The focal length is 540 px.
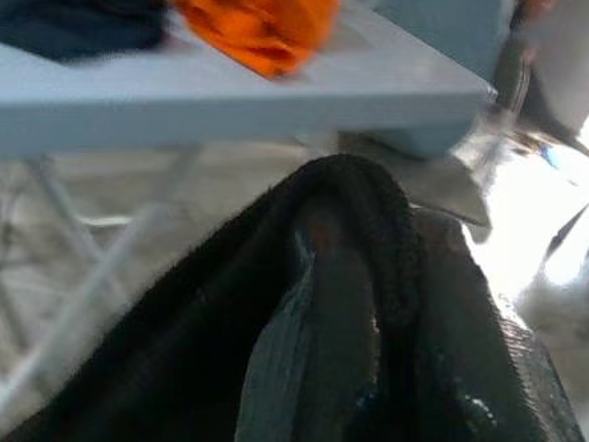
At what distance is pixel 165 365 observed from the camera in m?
0.095

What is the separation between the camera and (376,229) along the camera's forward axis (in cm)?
7.4

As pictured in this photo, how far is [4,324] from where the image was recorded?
1.051 metres

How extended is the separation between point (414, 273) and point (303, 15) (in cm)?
54.1

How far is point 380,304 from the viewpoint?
66 mm

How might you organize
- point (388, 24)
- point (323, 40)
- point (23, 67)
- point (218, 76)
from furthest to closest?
point (388, 24), point (323, 40), point (218, 76), point (23, 67)

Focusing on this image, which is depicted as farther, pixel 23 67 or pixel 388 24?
pixel 388 24

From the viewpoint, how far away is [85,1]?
41.2cm

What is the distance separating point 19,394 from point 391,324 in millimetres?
885

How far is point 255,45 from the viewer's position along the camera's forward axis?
515mm

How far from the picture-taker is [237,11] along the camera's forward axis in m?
0.530

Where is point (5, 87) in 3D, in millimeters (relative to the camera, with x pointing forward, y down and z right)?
(351, -85, -181)

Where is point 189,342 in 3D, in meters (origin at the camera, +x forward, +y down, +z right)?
(0.096, 0.021, -0.018)

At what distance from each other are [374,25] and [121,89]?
52.6 cm

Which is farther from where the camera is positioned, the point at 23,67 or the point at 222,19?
the point at 222,19

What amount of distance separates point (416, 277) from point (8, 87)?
35.7 cm

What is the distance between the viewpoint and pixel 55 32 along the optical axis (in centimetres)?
40.6
